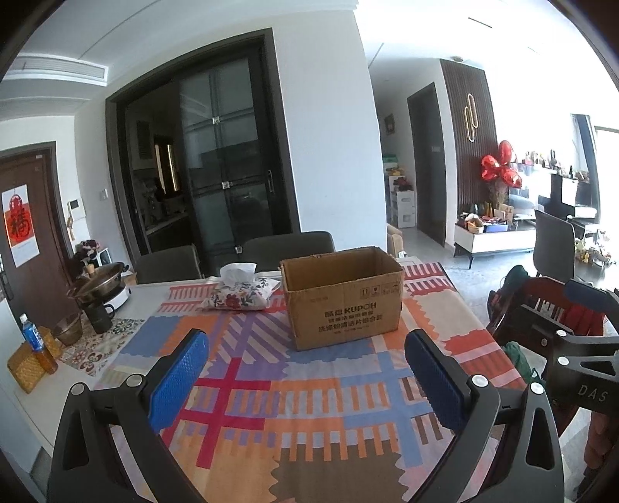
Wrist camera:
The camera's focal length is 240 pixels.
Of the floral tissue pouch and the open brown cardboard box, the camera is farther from the floral tissue pouch.
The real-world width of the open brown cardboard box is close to two hundred twenty-eight millimetres.
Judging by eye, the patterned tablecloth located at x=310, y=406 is three hundred forty-five millimetres from the camera.
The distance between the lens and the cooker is six hundred forty-seven millimetres.
